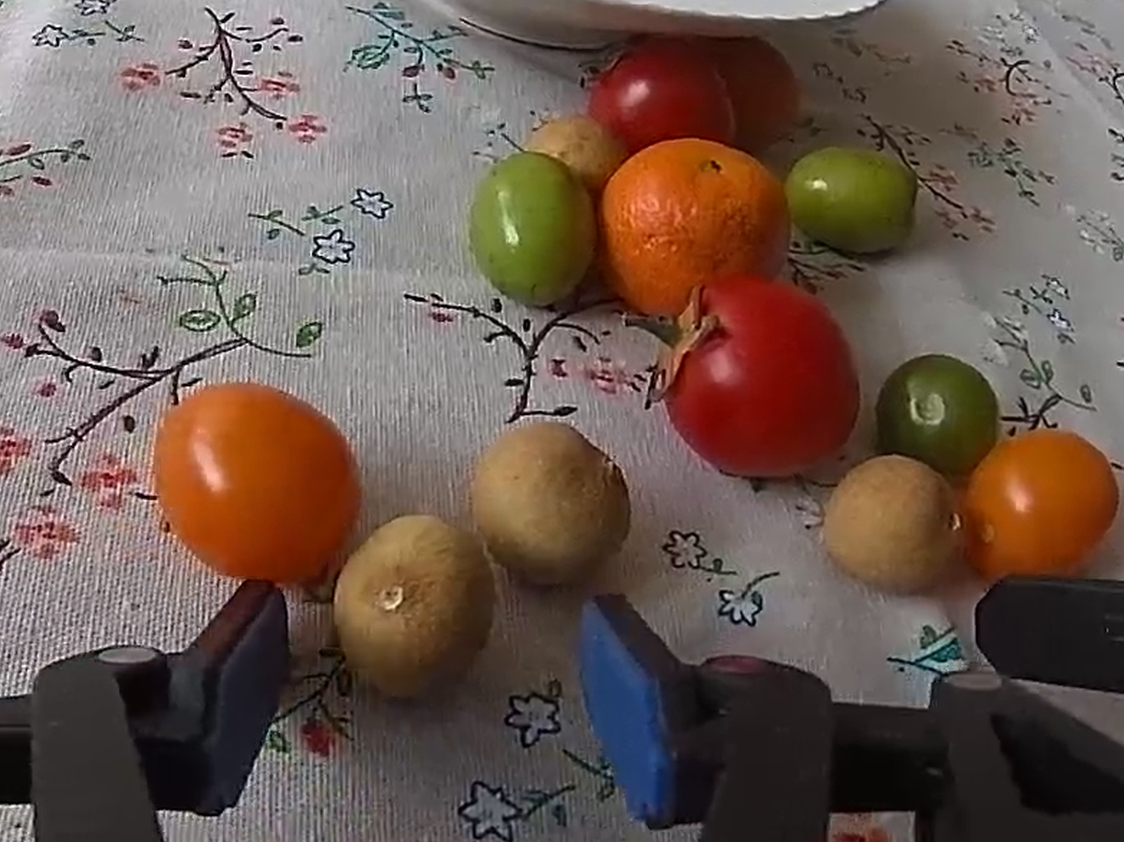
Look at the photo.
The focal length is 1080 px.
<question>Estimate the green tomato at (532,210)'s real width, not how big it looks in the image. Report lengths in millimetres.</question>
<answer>Approximately 26 millimetres</answer>
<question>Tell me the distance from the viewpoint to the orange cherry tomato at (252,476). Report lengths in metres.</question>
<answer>Approximately 0.156 metres</answer>
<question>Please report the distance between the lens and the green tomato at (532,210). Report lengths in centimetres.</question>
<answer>Approximately 21.6 centimetres</answer>
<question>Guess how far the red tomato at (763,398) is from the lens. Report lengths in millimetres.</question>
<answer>Approximately 187 millimetres</answer>
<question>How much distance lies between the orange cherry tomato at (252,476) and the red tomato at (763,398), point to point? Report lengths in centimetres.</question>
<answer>Approximately 9.2 centimetres</answer>
